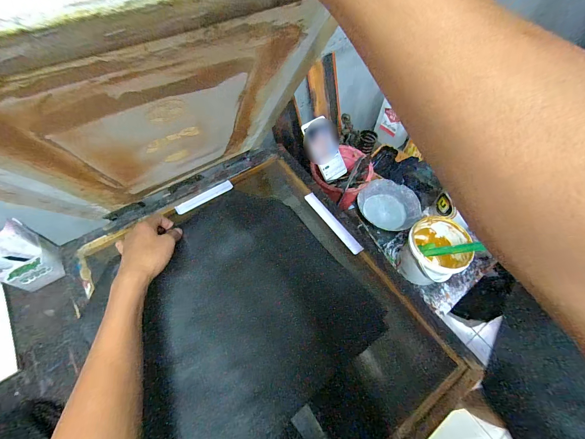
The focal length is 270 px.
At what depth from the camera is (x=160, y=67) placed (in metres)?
0.189

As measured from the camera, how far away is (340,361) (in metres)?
0.445

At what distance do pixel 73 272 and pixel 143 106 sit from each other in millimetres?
432

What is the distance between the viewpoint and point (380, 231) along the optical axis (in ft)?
2.335

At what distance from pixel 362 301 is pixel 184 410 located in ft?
1.076

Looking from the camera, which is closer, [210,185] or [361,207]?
[210,185]

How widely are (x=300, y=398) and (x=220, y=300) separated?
19.9 cm

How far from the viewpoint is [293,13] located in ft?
0.685

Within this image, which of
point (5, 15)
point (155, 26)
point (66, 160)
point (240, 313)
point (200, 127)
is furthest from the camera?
point (240, 313)

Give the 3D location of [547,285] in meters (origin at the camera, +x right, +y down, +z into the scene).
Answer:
(0.116, 0.030, 0.123)

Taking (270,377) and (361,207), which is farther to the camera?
(361,207)

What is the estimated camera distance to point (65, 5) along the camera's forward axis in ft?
0.402

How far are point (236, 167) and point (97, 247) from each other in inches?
12.62

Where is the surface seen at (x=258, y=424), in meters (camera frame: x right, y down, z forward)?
(-0.048, 0.290, 0.381)

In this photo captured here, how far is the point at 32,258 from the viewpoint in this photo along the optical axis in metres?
0.559

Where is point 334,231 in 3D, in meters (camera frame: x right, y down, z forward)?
(0.085, 0.025, 0.545)

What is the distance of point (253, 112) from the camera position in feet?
1.252

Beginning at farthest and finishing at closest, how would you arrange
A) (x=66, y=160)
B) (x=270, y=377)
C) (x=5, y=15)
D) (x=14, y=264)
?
1. (x=14, y=264)
2. (x=270, y=377)
3. (x=66, y=160)
4. (x=5, y=15)

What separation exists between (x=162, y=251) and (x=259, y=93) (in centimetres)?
26.4

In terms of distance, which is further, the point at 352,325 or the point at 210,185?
the point at 210,185

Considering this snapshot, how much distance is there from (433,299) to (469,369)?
8.44 inches

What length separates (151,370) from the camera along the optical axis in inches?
15.74

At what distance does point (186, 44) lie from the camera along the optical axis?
181mm
